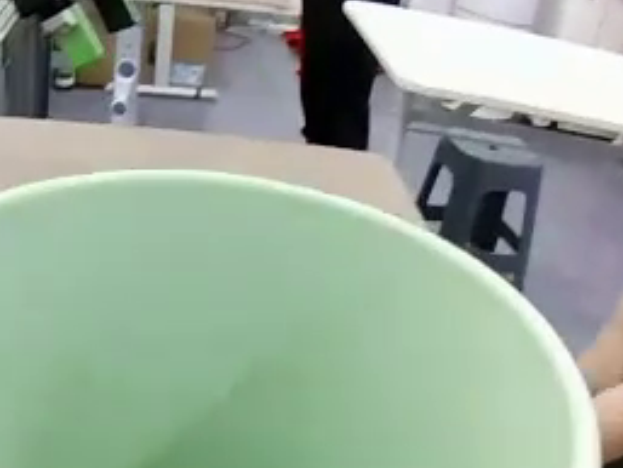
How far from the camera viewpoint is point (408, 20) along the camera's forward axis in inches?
64.83

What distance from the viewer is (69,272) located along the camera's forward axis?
11.4 centimetres

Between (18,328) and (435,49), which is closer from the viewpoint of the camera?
(18,328)

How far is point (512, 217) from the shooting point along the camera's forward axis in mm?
2949

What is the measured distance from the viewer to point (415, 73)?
1291 millimetres

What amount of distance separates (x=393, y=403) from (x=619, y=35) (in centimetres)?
415.7

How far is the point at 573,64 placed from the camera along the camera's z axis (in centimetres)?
160.8

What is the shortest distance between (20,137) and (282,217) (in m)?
0.768

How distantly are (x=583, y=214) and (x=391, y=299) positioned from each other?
3.474m

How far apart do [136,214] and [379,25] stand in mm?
1500

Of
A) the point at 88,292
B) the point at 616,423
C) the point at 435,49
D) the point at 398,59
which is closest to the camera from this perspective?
the point at 88,292

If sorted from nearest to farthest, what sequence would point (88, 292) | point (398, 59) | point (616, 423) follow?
1. point (88, 292)
2. point (616, 423)
3. point (398, 59)

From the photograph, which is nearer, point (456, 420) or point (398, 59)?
point (456, 420)

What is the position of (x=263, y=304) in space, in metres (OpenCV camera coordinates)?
(-0.007, 0.010, 0.122)

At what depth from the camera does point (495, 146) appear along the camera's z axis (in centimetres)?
259.2

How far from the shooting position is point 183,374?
12.6 cm

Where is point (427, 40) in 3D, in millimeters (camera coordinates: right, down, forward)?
(210, -343, 1520)

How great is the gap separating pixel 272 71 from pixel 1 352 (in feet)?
13.538

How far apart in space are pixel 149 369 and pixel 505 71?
4.522 feet

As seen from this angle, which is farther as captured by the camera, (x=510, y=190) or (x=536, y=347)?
(x=510, y=190)

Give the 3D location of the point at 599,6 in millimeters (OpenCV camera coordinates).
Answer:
(1348, -1074, 3846)

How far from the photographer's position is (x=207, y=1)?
1581 millimetres

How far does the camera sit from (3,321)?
109 mm
